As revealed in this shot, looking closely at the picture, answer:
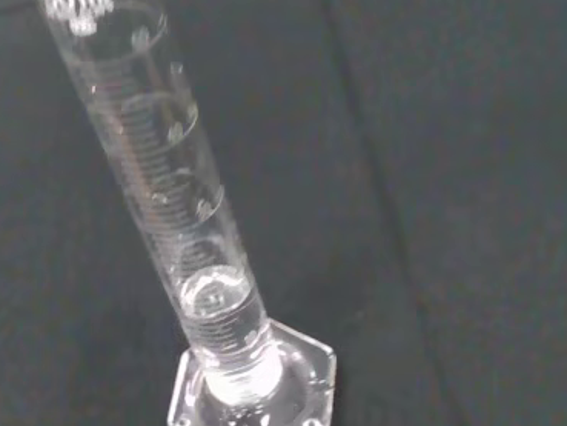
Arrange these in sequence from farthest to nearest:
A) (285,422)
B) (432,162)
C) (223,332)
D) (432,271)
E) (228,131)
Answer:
(228,131), (432,162), (432,271), (285,422), (223,332)

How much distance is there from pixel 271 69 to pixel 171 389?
187 millimetres

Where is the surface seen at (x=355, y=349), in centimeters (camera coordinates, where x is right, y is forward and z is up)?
(2.6, 33.4, -4.9)

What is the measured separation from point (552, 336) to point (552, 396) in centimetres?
2.4

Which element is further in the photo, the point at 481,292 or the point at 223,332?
the point at 481,292

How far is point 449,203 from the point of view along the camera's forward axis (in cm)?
37.7

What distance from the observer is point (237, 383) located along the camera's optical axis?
0.306 meters

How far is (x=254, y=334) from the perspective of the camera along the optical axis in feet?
0.970

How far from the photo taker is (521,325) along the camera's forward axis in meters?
0.329

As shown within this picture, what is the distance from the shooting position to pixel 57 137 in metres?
0.457

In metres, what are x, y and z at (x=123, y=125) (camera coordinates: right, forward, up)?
(-0.039, 0.230, 0.022)

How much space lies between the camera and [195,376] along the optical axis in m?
0.329

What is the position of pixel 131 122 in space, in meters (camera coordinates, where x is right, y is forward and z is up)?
(-0.037, 0.230, 0.022)

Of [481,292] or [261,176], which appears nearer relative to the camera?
[481,292]

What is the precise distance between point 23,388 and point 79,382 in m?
0.022

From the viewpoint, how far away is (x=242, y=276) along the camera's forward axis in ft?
0.920

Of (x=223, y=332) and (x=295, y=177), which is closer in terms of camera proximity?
(x=223, y=332)

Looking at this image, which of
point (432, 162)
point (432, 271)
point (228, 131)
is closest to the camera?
point (432, 271)

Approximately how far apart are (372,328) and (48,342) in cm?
12.7

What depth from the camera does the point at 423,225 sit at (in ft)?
1.216

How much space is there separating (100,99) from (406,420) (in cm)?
15.3

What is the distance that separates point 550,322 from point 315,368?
0.268 ft

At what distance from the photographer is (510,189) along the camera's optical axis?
1.232 feet
